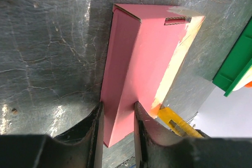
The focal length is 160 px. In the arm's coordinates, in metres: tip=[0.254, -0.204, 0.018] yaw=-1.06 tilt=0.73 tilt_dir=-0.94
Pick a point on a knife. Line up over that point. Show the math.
Knife: at (175, 119)
Going straight down, the gripper lands at: (119, 106)
Offset right in the picture ≈ 0.055 m
Offset up in the picture ≈ -0.041 m
Picture right, in the arm's axes = (cos(yaw), sin(yaw)) = (cos(-1.06), sin(-1.06)) = (0.489, -0.872)
Picture up, in the arm's axes = (-sin(yaw), cos(yaw)) = (0.872, 0.489)
Move = offset right × picture right + offset up × picture up = 0.055 × (0.489, -0.872) + (-0.041) × (0.872, 0.489) = (-0.009, -0.068) m
Goal = tip + move = (0.254, -0.204) + (-0.009, -0.068) = (0.245, -0.272) m
Length of the move = √((-0.009)² + (-0.068)²) = 0.069 m
Lined up to begin with (within 0.02 m)? 0.069 ≥ 0.02, so no
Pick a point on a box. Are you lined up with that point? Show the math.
Box: at (148, 59)
Going straight down, the gripper lands at: (119, 106)
Offset right in the picture ≈ 0.016 m
Offset up in the picture ≈ 0.051 m
Picture right, in the arm's axes = (cos(yaw), sin(yaw)) = (cos(-1.06), sin(-1.06)) = (0.489, -0.872)
Picture up, in the arm's axes = (-sin(yaw), cos(yaw)) = (0.872, 0.489)
Move = offset right × picture right + offset up × picture up = 0.016 × (0.489, -0.872) + 0.051 × (0.872, 0.489) = (0.052, 0.011) m
Goal = tip + move = (0.254, -0.204) + (0.052, 0.011) = (0.306, -0.193) m
Length of the move = √(0.052² + 0.011²) = 0.053 m
Lined up (within 0.02 m)? 0.053 ≥ 0.02, so no
